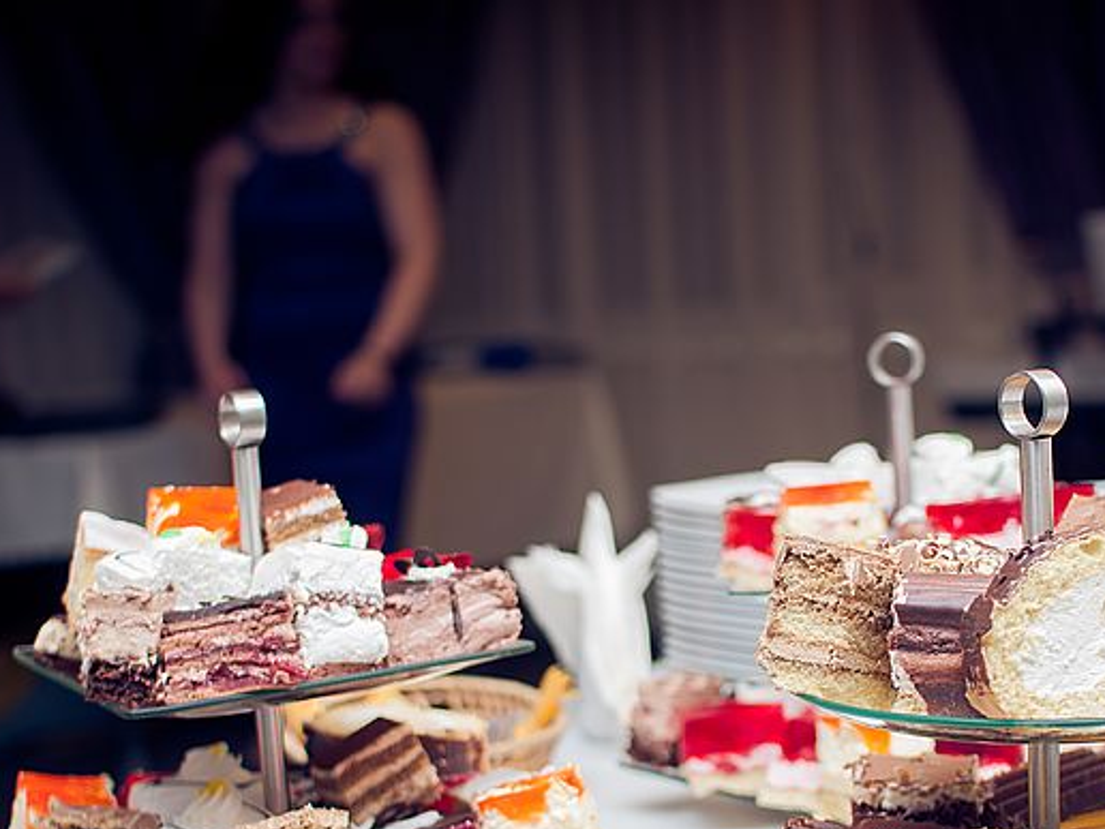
The camera depth at the slice of layered cake near [1103, 630] is 3.3 feet.
The distance of the folded paper napkin near [594, 613] from the slice of layered cake near [1103, 630] is about 1.7 feet.
